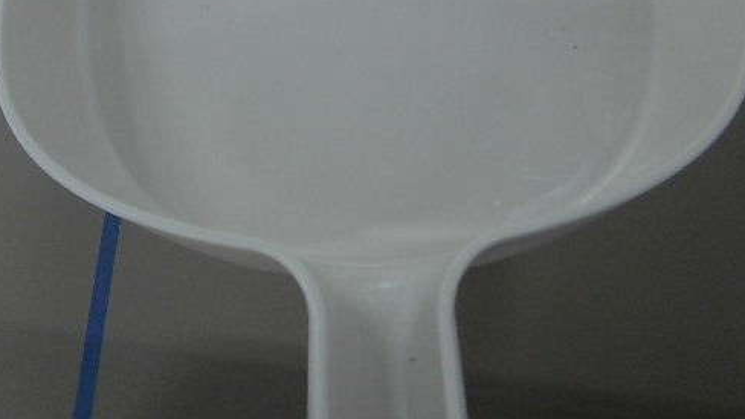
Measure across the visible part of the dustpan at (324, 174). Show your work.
Physical size ~ 14.4 cm
Opposite edges: (69, 189), (700, 152)
Size in the image = sqrt((700 - 69)**2 + (189 - 152)**2) = 632 px
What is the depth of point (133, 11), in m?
0.250
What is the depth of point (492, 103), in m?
0.232
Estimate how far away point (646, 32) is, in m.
0.229
